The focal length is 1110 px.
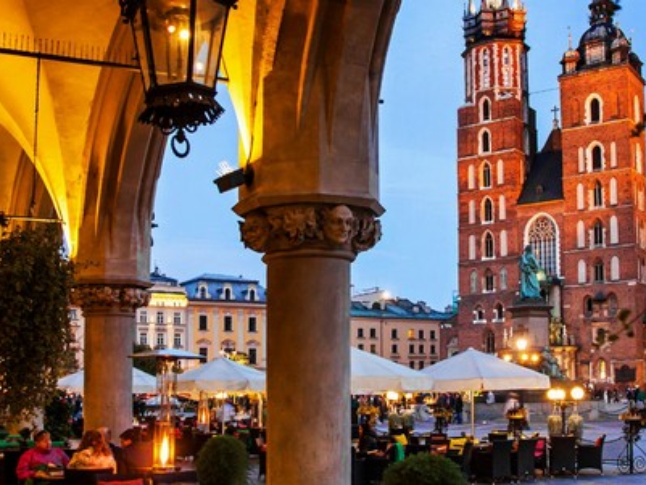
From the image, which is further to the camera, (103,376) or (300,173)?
(103,376)

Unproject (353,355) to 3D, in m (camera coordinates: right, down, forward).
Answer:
(0.50, 1.83, 18.01)

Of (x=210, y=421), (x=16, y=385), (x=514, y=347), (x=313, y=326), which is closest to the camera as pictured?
(x=313, y=326)

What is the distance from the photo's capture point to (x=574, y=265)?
7404cm

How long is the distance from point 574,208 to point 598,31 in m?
12.2

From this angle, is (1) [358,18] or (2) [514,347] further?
(2) [514,347]

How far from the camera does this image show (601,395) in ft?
205

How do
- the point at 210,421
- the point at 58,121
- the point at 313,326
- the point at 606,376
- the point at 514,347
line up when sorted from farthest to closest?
the point at 606,376 > the point at 514,347 > the point at 210,421 > the point at 58,121 > the point at 313,326

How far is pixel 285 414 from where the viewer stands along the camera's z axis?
7407mm

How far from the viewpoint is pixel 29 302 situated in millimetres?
11766

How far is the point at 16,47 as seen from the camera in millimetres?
14398

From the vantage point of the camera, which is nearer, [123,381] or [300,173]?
[300,173]

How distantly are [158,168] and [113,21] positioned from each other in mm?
2059

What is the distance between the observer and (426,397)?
5621cm

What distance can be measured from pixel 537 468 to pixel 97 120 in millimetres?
9436

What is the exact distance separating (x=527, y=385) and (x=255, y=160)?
1247 cm

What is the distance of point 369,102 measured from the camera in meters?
7.95

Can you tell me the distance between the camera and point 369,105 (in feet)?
26.1

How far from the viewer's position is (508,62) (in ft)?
259

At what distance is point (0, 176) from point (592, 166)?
57.4 meters

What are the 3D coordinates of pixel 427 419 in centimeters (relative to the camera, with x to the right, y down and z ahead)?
(450, 763, 4749)

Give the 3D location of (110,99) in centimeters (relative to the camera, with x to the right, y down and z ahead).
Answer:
(-251, -170, 1330)

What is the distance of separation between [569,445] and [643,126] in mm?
16615
